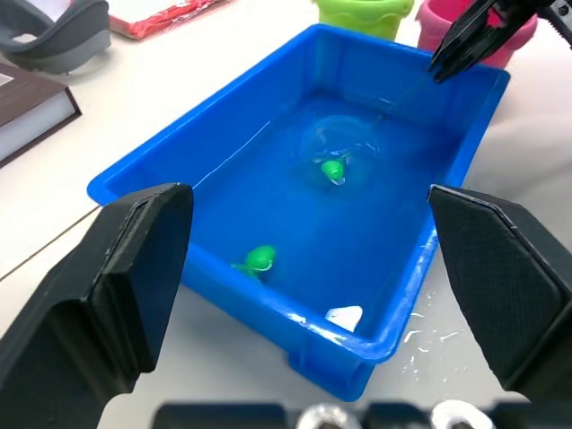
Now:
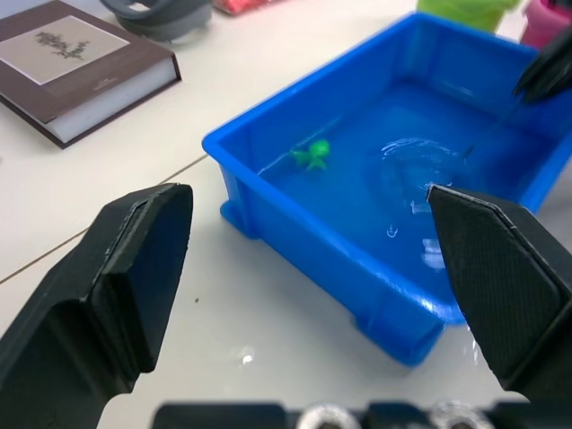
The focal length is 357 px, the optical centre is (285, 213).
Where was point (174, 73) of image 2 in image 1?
[72, 107]
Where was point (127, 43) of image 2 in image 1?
[11, 79]
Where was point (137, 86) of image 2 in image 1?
[27, 126]
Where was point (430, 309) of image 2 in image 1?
[350, 348]
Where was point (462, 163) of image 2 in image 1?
[380, 170]
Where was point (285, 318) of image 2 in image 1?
[211, 368]
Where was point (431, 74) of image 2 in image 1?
[340, 83]
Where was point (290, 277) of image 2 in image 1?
[213, 320]
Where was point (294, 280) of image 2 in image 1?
[218, 322]
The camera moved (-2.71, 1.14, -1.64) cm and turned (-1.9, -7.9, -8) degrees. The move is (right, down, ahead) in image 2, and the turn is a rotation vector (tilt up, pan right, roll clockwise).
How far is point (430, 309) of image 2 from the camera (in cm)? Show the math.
In image 1: (350, 348)
Lens distortion: small
Corrected for the turn = (350, 348) rotated by (1.9, 7.9, 8) degrees = (382, 350)
Parallax in x = 382 − 430 = -48 px
Pixels from centre = 382 − 285 = 97 px
Depth = (focal length × move right − pixels from centre × move ahead) ÷ parallax = (357 × (-2.71) − 97 × (-1.64)) ÷ (-48) = (-967.47 − (-159.08)) ÷ (-48) = -808.39 ÷ (-48) = 16.8 cm
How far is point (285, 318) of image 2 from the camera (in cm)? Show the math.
In image 1: (211, 368)
Lens distortion: small
Corrected for the turn = (211, 368) rotated by (1.9, 7.9, 8) degrees = (243, 343)
Parallax in x = 243 − 285 = -42 px
Pixels from centre = 243 − 285 = -42 px
Depth = (focal length × move right − pixels from centre × move ahead) ÷ parallax = (357 × (-2.71) − (-42) × (-1.64)) ÷ (-42) = (-967.47 − 68.88) ÷ (-42) = -1036.35 ÷ (-42) = 24.7 cm
